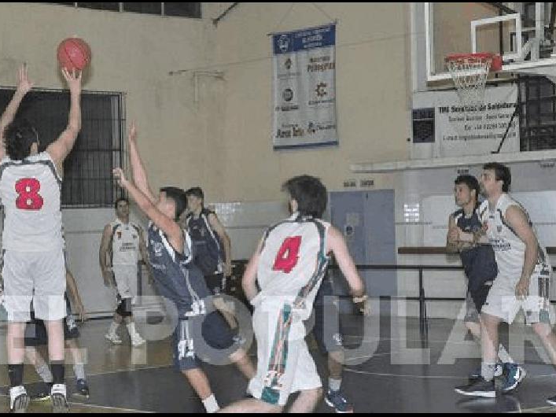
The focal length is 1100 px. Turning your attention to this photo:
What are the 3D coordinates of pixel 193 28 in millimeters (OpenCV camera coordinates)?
(-1789, -3820, 23316)

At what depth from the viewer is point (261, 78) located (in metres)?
22.9

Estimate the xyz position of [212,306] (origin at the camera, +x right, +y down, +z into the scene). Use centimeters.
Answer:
(-71, 106, 1188)

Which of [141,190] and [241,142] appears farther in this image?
[241,142]

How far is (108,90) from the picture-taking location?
2183 cm

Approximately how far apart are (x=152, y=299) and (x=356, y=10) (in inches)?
275

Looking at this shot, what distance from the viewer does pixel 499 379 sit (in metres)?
11.6

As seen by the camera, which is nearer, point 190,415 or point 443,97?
point 190,415

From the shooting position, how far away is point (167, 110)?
22.8 meters

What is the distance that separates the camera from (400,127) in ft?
66.3

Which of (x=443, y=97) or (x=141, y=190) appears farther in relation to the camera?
(x=443, y=97)

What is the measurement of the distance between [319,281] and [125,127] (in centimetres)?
1467

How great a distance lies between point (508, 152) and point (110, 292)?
822 cm

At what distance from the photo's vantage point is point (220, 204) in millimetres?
23252

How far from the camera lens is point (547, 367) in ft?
42.6

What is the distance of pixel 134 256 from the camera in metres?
17.7

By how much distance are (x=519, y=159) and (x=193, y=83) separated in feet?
26.4

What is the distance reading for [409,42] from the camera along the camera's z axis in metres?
20.0

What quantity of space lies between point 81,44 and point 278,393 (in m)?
5.64

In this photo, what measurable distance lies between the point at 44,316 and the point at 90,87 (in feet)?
39.8

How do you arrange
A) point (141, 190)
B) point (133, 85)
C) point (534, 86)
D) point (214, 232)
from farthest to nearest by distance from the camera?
point (133, 85) > point (534, 86) > point (214, 232) > point (141, 190)

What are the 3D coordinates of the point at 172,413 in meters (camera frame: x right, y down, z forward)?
(-0.96, 1.87, 9.99)

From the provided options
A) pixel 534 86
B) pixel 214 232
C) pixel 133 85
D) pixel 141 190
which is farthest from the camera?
pixel 133 85
